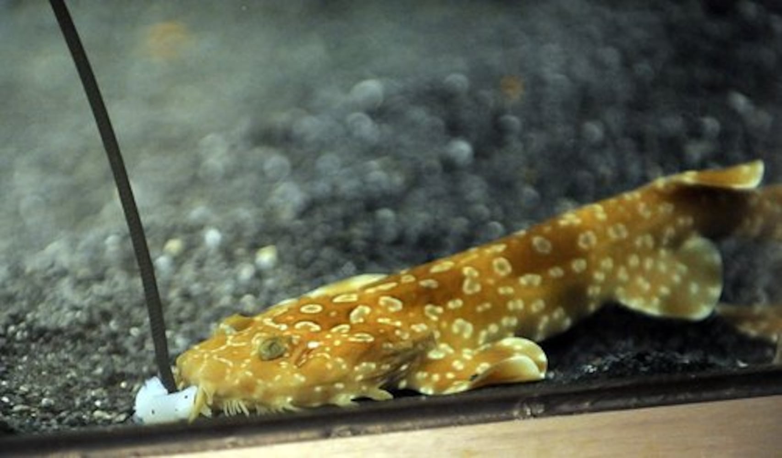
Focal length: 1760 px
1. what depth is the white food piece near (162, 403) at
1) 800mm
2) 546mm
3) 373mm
2
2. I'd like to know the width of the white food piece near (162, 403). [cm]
1.9cm
